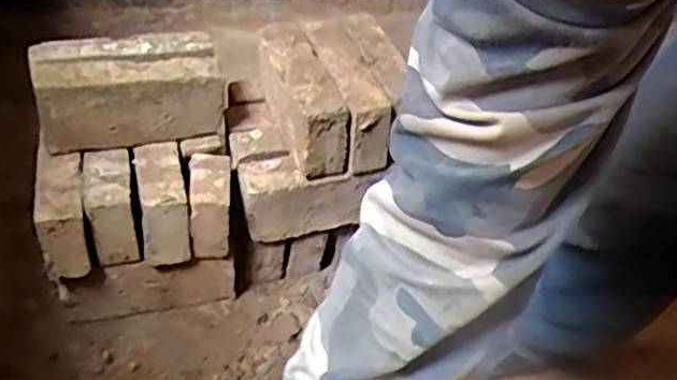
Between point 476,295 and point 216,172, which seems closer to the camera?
point 476,295

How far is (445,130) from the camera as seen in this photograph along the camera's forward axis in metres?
0.32

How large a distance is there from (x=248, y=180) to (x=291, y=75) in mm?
159

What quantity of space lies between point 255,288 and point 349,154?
300 mm

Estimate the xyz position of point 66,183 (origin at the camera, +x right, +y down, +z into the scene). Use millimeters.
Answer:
(-374, -10, 928)

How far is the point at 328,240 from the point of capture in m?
1.07

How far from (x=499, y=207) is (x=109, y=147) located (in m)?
0.76

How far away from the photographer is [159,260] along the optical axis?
3.076 feet

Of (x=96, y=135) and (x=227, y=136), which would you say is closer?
(x=96, y=135)

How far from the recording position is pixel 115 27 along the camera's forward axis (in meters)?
2.10

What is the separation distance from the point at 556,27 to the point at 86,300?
35.41 inches

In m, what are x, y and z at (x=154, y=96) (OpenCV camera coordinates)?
(-0.255, -0.130, 0.932)

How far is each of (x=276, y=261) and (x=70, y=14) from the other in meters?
1.39

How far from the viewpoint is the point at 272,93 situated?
106.1 centimetres

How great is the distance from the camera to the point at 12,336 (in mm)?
967

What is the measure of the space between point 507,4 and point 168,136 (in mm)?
780

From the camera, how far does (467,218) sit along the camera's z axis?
1.079ft

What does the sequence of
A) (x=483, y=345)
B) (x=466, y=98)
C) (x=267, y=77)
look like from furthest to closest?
(x=267, y=77) → (x=483, y=345) → (x=466, y=98)

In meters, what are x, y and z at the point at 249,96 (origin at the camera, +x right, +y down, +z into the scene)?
(-0.146, -0.155, 1.104)

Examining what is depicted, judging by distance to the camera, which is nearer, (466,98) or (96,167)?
(466,98)

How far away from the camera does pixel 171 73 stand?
951mm

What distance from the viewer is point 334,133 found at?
88.9cm

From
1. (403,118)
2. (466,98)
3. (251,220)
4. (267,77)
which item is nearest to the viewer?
(466,98)
